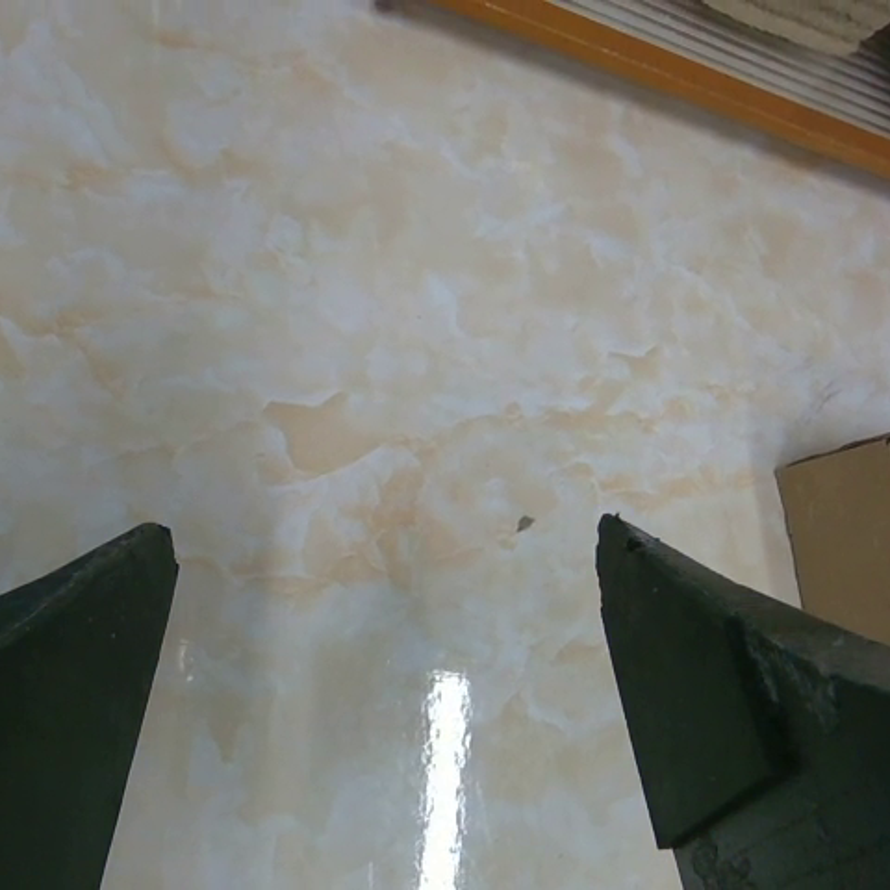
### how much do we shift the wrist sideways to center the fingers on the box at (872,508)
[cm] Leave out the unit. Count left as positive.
-19.1

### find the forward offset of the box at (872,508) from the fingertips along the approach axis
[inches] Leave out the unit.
3.2

